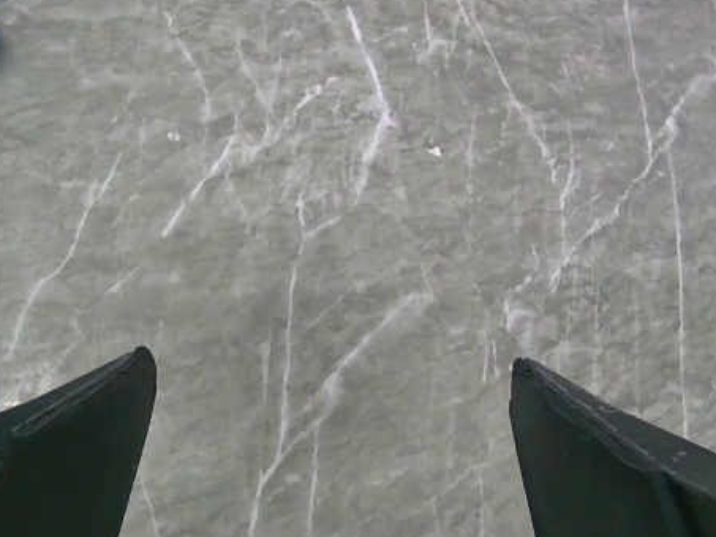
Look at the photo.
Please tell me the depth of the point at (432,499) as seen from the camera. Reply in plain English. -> Seen from the camera, the point at (432,499) lies at a depth of 350 mm.
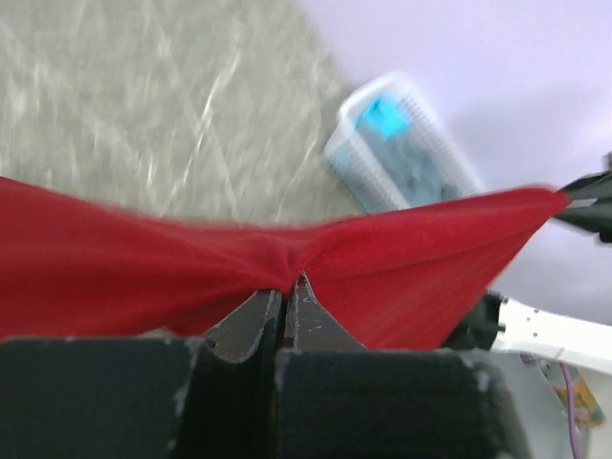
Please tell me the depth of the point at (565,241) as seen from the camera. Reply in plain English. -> Seen from the camera, the point at (565,241) lies at a depth of 719 mm.
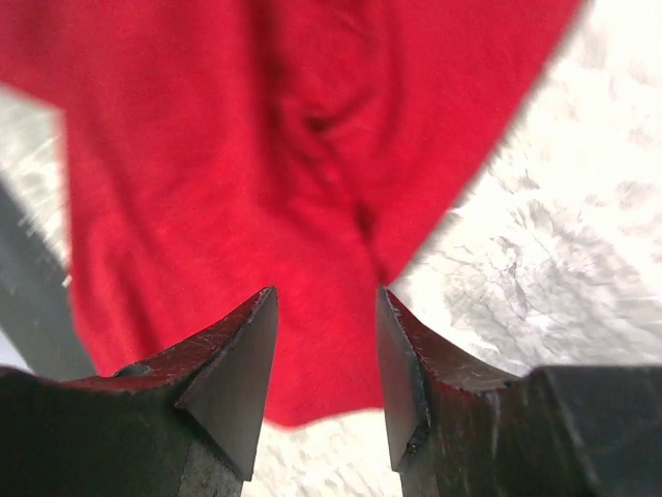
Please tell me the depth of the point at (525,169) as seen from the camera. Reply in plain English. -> Seen from the camera, the point at (525,169) lies at a depth of 202 mm.
